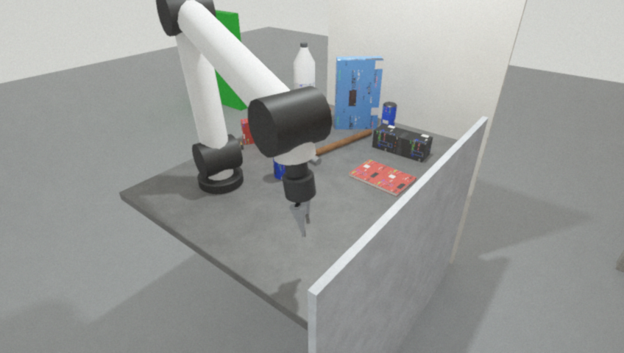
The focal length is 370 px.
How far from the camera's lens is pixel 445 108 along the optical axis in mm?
1512

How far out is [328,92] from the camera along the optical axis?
185.4 centimetres

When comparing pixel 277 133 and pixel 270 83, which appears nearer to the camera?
pixel 277 133

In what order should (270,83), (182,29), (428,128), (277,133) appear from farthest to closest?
(428,128)
(182,29)
(270,83)
(277,133)

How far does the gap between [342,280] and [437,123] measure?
104.4 cm

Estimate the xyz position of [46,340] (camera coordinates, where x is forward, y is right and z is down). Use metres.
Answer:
(1.476, -1.063, 0.656)

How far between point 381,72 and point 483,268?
109.9 centimetres

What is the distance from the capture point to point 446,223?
1372 millimetres

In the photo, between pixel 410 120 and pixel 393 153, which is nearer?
pixel 393 153

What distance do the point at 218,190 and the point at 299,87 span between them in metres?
0.639

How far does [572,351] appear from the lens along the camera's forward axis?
1.430 metres

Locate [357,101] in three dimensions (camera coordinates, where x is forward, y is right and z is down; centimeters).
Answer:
(145.7, 17.9, -29.6)

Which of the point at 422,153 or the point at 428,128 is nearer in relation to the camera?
the point at 422,153

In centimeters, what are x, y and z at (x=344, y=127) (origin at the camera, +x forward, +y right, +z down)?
(151.4, 13.5, -20.1)

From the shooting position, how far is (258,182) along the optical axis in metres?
1.182

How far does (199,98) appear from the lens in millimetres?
1013

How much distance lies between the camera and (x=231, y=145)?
1.100 metres

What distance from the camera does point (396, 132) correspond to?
1.332 metres

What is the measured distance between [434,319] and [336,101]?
998 mm

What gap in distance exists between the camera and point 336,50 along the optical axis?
1.721m

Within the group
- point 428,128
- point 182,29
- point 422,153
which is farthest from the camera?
point 428,128

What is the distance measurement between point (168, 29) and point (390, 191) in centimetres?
76.0

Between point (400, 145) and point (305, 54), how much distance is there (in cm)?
54.4
